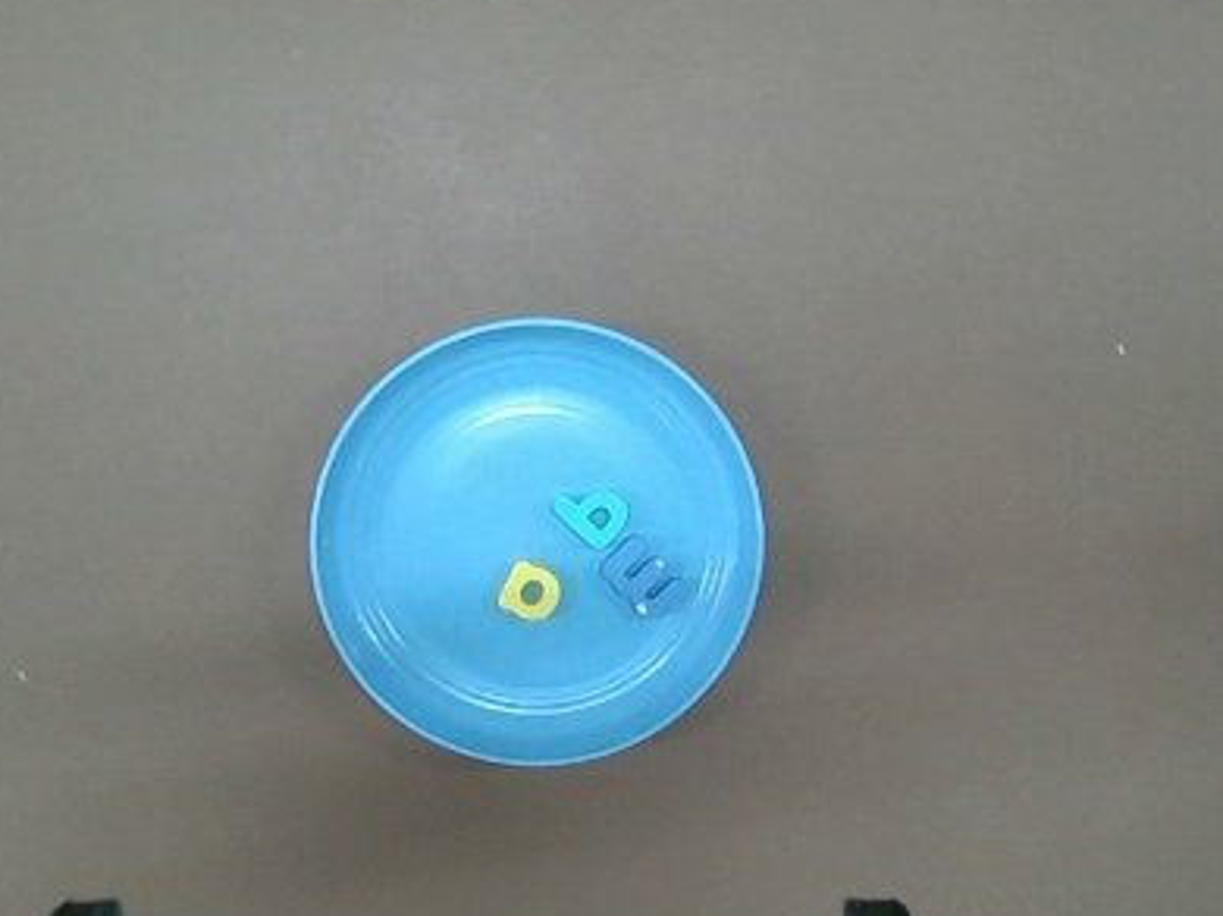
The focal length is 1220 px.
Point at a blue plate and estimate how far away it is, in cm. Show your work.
Pixel: (537, 516)
Opposite edges: (312, 542), (763, 542)
Size in the image = 763 - 312 = 451 px
Real size ≈ 19.8 cm
Distance from the camera = focal length × real size / size in the image = 1220 × 19.8 / 451 = 53.6 cm
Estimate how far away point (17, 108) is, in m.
0.523
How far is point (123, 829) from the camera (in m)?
0.556
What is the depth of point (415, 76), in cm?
53.3
